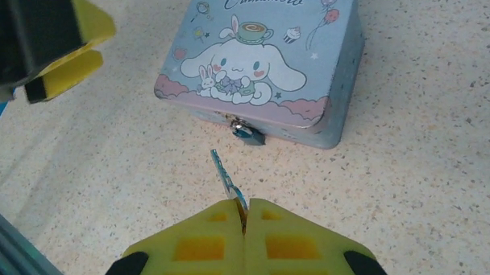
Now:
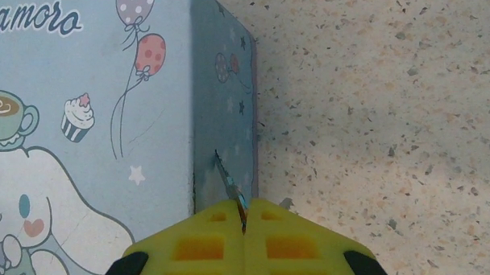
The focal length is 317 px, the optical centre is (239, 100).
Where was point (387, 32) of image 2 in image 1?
[476, 27]
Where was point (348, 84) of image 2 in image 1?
[449, 50]
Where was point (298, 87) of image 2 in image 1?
[419, 50]
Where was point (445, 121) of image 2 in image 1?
out of view
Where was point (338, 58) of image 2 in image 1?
[445, 38]
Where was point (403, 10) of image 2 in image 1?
[487, 17]
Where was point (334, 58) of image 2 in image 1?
[442, 38]
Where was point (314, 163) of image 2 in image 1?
[424, 88]
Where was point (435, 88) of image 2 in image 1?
out of view
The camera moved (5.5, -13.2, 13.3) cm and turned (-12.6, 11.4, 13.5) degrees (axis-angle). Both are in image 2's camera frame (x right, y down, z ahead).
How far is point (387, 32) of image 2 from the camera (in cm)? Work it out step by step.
Match in image 1: (476, 27)
Lens distortion: small
With the camera's turn undone = (476, 27) rotated by (12.6, -11.4, -13.5) degrees = (376, -84)
Parallax in y = -84 - 32 = -116 px
Pixels from centre = -84 - 100 = -184 px
Depth = (focal length · move down - pixels from centre · move ahead) / parallax = (317 · (-13.2) - (-184) · 13.3) / (-116) = (-4184.4 - (-2447.2)) / (-116) = -1737.2 / (-116) = 15.0 cm
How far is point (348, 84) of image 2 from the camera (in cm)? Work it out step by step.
Match in image 1: (449, 50)
Lens distortion: small
With the camera's turn undone = (449, 50) rotated by (12.6, -11.4, -13.5) degrees = (355, -56)
Parallax in y = -56 - 84 = -140 px
Pixels from centre = -56 - 100 = -156 px
Depth = (focal length · move down - pixels from centre · move ahead) / parallax = (317 · (-13.2) - (-156) · 13.3) / (-140) = (-4184.4 - (-2074.8)) / (-140) = -2109.6 / (-140) = 15.1 cm
